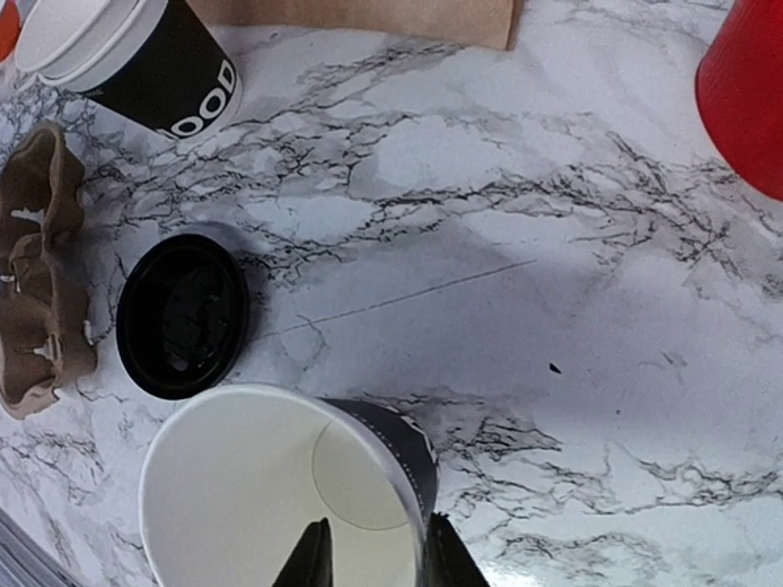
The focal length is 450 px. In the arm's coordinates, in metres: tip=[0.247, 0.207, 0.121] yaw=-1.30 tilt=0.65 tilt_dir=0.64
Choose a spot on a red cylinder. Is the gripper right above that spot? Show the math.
Red cylinder: at (738, 112)
Spot straight below the gripper: (440, 457)
Gap right in the picture ≈ 0.158 m
Gap up in the picture ≈ 0.150 m
Picture right, in the arm's axes = (cos(yaw), sin(yaw)) = (cos(-1.30), sin(-1.30)) = (0.267, -0.964)
Picture up, in the arm's axes = (-sin(yaw), cos(yaw)) = (0.964, 0.267)
Move = gap right * picture right + gap up * picture up = 0.158 * (0.267, -0.964) + 0.150 * (0.964, 0.267) = (0.187, -0.112) m
Goal = tip + move = (0.247, 0.207) + (0.187, -0.112) = (0.434, 0.095) m
Length of the move = sqrt(0.187^2 + (-0.112)^2) = 0.218 m
Lined up (within 0.02 m)? 0.218 >= 0.02, so no
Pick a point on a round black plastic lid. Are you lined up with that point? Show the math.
Round black plastic lid: at (183, 307)
Spot straight below the gripper: (440, 457)
Gap right in the picture ≈ -0.142 m
Gap up in the picture ≈ 0.078 m
Picture right, in the arm's axes = (cos(yaw), sin(yaw)) = (cos(-1.30), sin(-1.30)) = (0.267, -0.964)
Picture up, in the arm's axes = (-sin(yaw), cos(yaw)) = (0.964, 0.267)
Move = gap right * picture right + gap up * picture up = -0.142 * (0.267, -0.964) + 0.078 * (0.964, 0.267) = (0.037, 0.158) m
Goal = tip + move = (0.247, 0.207) + (0.037, 0.158) = (0.284, 0.365) m
Length of the move = sqrt(0.037^2 + 0.158^2) = 0.162 m
Lined up (within 0.02 m)? 0.162 >= 0.02, so no
